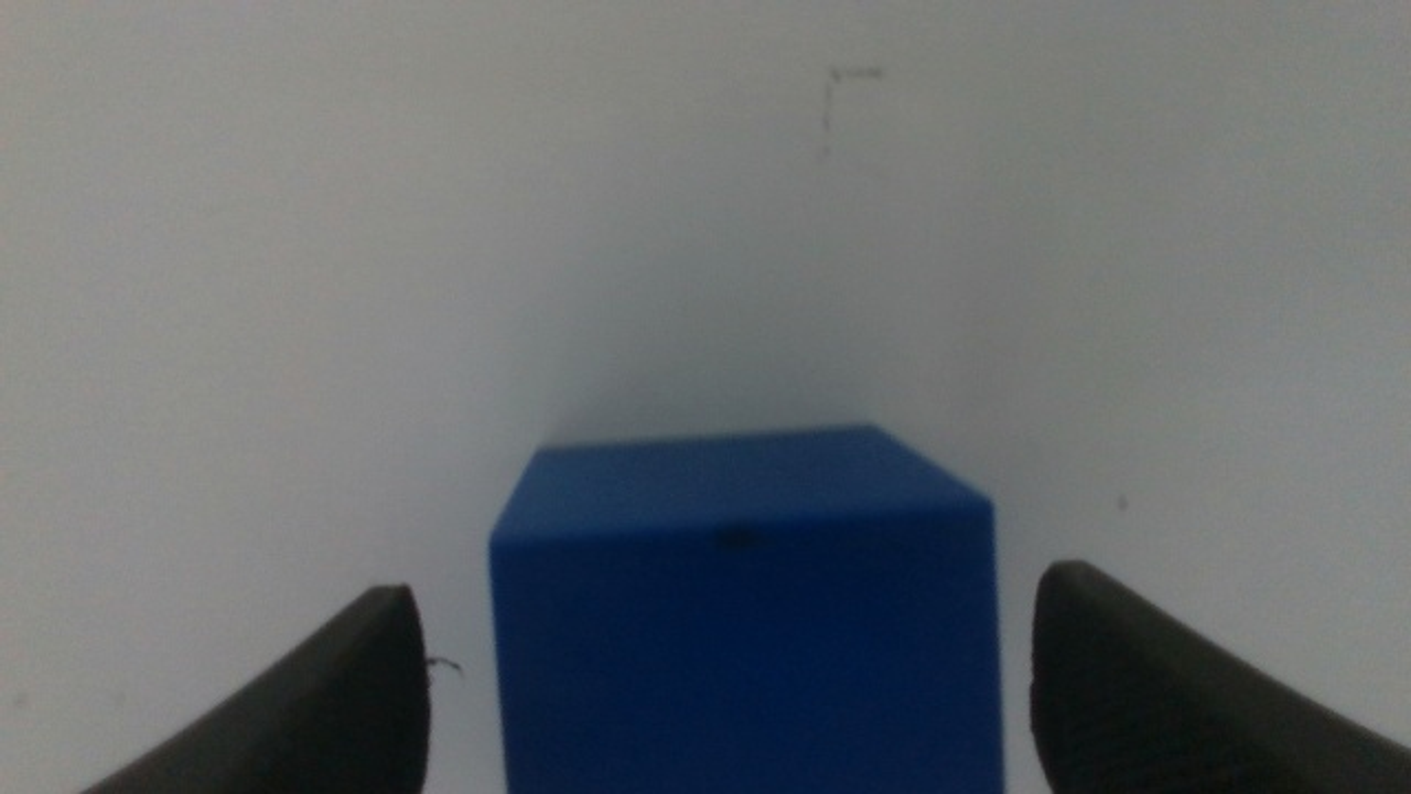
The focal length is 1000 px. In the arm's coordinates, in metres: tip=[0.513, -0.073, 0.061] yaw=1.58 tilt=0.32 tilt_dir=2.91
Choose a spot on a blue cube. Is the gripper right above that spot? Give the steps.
Blue cube: at (746, 612)
Going straight down, the gripper lands at: (747, 641)
Offset right in the image ≈ -0.001 m
Offset up in the image ≈ 0.007 m
Image right, in the arm's axes = (cos(yaw), sin(yaw)) = (cos(1.58), sin(1.58)) = (-0.009, 1.000)
Image up, in the arm's axes = (-sin(yaw), cos(yaw)) = (-1.000, -0.009)
Move = offset right × image right + offset up × image up = -0.001 × (-0.009, 1.000) + 0.007 × (-1.000, -0.009) = (-0.007, -0.001) m
Goal = tip + move = (0.513, -0.073) + (-0.007, -0.001) = (0.506, -0.074) m
Length of the move = √((-0.007)² + (-0.001)²) = 0.007 m
Lined up (within 0.02 m)? 0.007 < 0.02, so yes
